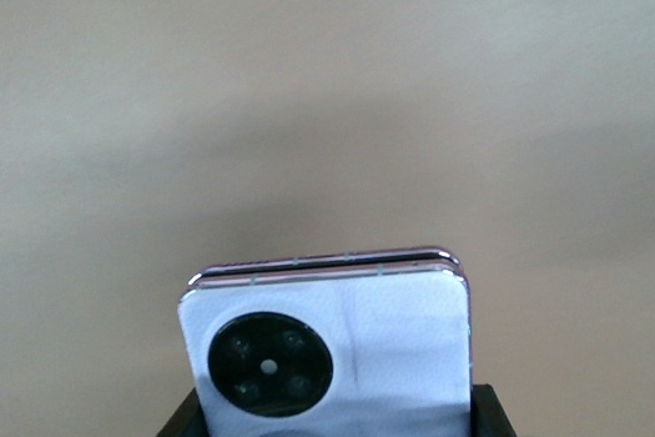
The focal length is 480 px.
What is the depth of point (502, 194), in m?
0.333
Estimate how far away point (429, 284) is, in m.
0.123
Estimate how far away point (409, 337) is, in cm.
12.8
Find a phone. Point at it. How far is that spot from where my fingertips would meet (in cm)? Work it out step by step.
Where the fingertips would meet: pixel (344, 397), depth ≈ 16.4 cm
Phone: pixel (329, 360), depth ≈ 12.9 cm
Ahead = object depth - fingertip depth = 12.9 - 16.4 = -3.5 cm
Right of the fingertips ≈ -0.2 cm
Down from the fingertips ≈ -2.3 cm
Straight-line distance = √(ahead² + right² + down²) = √((-3.5)² + (-0.2)² + (-2.3)²) = 4.2 cm
